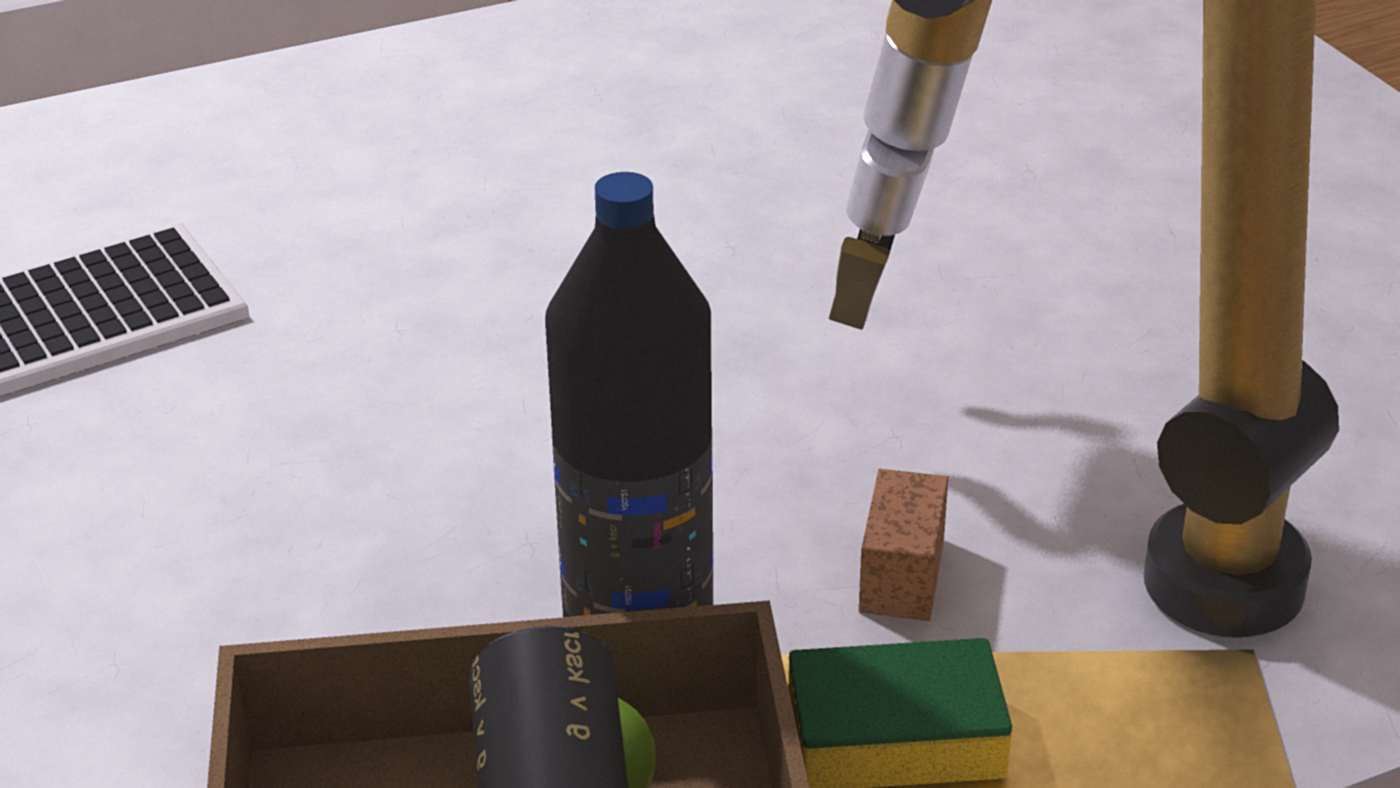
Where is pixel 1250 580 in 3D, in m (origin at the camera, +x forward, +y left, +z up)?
(1.323, -0.321, -0.109)

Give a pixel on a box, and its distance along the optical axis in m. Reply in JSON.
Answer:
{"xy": [903, 544], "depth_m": 1.327}

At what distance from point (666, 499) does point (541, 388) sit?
343 millimetres

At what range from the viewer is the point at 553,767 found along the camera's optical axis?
1084 millimetres

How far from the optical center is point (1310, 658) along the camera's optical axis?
1320 millimetres

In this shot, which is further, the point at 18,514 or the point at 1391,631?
the point at 18,514

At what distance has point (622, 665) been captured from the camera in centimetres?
125.4

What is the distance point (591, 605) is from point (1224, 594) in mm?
368

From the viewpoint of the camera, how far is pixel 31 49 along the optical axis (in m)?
2.41

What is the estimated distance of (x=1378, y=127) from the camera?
182.1 centimetres

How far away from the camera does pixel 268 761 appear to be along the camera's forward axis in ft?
4.11

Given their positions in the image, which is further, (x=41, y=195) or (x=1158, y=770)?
(x=41, y=195)

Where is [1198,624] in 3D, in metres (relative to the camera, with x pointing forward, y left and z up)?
(1.332, -0.293, -0.135)

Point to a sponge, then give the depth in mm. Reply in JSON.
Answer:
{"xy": [900, 713], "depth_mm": 1227}

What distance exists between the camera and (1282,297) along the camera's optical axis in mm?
1226

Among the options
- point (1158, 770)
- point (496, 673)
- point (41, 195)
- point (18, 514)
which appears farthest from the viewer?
point (41, 195)

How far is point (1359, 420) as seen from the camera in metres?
1.50

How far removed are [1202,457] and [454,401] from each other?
51.7 cm

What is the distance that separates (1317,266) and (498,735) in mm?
822
